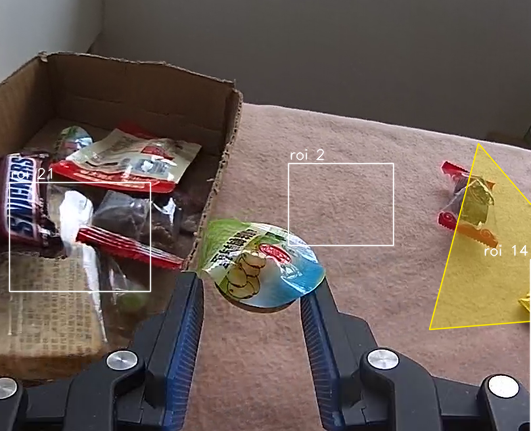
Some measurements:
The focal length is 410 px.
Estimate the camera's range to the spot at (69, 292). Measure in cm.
16.7 centimetres
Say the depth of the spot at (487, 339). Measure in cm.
23.9 centimetres
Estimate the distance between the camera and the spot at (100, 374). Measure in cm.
7.3 centimetres
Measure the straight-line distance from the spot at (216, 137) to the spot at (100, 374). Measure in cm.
24.1 centimetres
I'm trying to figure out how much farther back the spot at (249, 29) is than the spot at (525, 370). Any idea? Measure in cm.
50.1 centimetres
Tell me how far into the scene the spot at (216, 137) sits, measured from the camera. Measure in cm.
29.6 centimetres
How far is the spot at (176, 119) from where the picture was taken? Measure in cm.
29.1 centimetres
